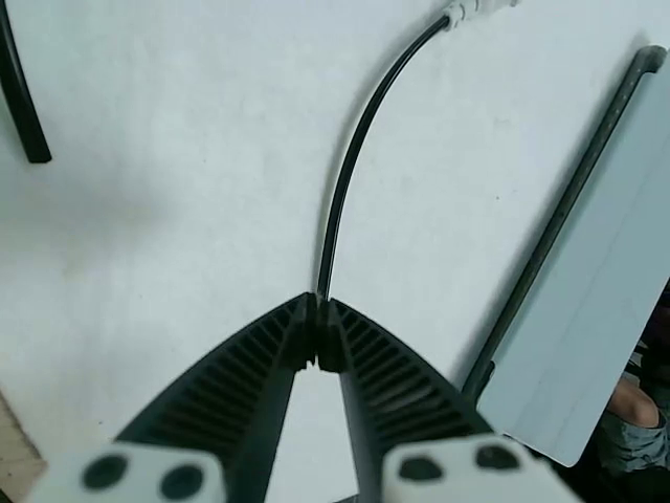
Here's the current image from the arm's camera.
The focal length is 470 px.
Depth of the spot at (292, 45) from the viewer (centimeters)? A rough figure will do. It's about 16 cm away.
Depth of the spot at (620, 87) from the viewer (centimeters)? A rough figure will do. It's about 29 cm away.
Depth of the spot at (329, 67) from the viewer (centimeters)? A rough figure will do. It's about 17 cm away.
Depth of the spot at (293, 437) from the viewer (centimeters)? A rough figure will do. It's about 22 cm away.
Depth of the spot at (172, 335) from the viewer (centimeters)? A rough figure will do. It's about 16 cm away.
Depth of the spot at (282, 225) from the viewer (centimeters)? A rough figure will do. It's about 18 cm away.
